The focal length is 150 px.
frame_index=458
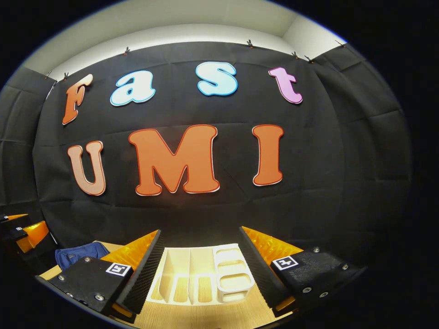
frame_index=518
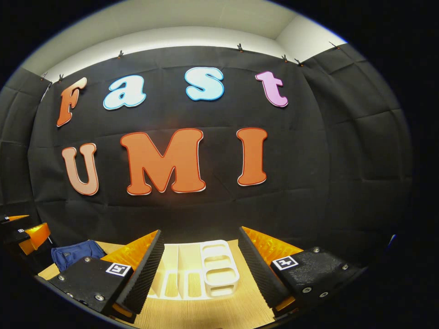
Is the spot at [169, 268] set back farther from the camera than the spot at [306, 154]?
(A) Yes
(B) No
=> B
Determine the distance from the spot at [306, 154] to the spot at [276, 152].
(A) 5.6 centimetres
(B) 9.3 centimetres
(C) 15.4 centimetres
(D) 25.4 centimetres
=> D
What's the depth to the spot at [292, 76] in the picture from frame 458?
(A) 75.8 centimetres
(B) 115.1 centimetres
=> A
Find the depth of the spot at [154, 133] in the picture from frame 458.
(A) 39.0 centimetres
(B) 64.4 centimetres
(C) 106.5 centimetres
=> B
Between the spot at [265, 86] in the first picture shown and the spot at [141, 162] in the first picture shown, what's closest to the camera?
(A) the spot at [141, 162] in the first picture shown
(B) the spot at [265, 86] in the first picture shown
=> A
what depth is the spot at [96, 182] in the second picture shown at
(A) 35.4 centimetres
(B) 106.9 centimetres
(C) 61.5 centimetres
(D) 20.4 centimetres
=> C
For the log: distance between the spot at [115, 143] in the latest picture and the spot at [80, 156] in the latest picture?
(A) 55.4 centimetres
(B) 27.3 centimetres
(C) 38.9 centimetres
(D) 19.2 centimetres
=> B
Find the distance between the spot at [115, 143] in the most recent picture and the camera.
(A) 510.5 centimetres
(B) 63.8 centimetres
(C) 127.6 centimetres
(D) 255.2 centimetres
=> B
